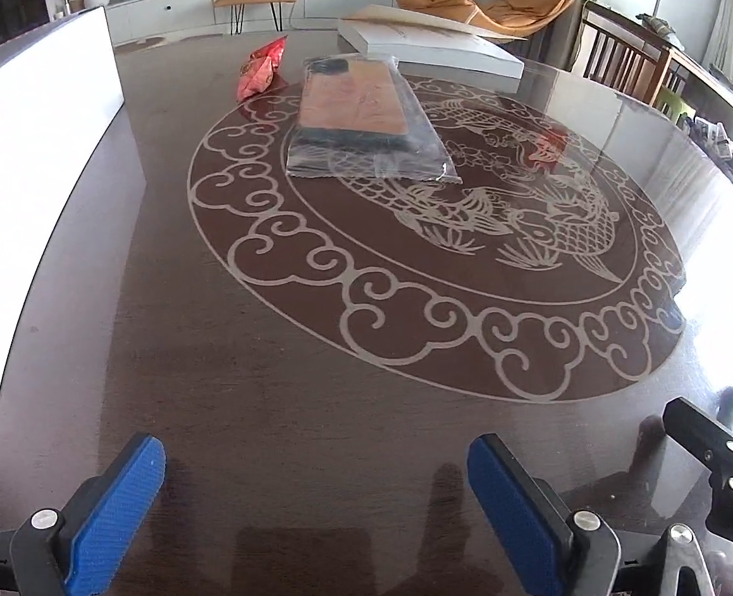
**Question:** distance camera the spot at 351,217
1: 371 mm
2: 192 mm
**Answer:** 2

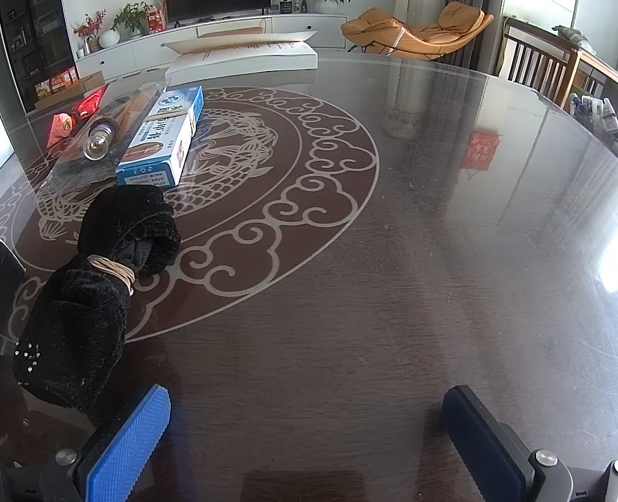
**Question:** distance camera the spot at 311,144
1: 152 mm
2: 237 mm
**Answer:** 2

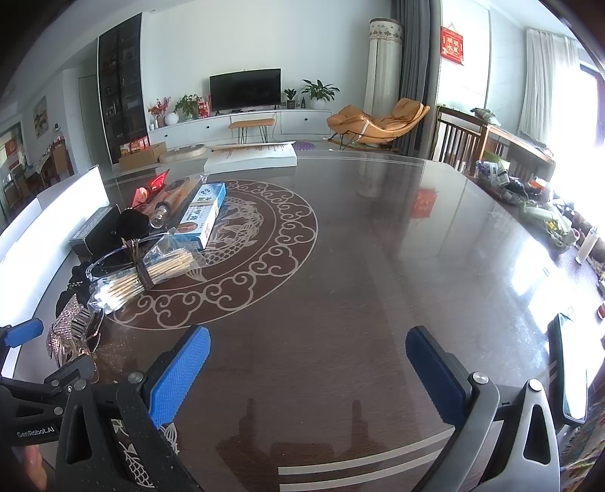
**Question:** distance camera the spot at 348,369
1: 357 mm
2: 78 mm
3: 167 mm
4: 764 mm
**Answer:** 3

